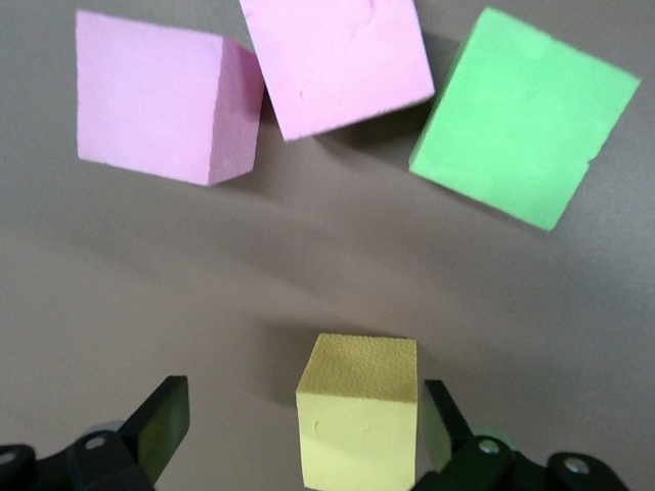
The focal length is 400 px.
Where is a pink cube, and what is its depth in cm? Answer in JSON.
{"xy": [342, 61], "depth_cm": 14.7}
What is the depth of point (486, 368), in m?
0.239
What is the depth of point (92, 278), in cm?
26.2
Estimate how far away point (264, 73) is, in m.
0.152
